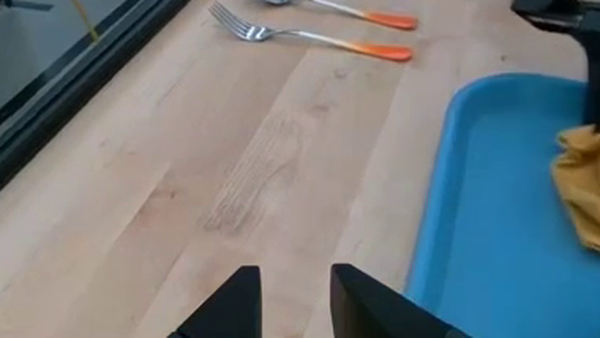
<question>What's the left-right separation from the fingertips to the tray at pixel (507, 275) (m)?</question>
<answer>Right 0.154 meters</answer>
<question>From the tips of the fingers, how far is it to the fork at pixel (255, 33) (m)?</question>
<answer>Roughly 0.448 meters</answer>
<question>Tool tip moves 0.35 meters along its heading. Still short of the tray at pixel (507, 275) afterwards?</question>
<answer>No</answer>
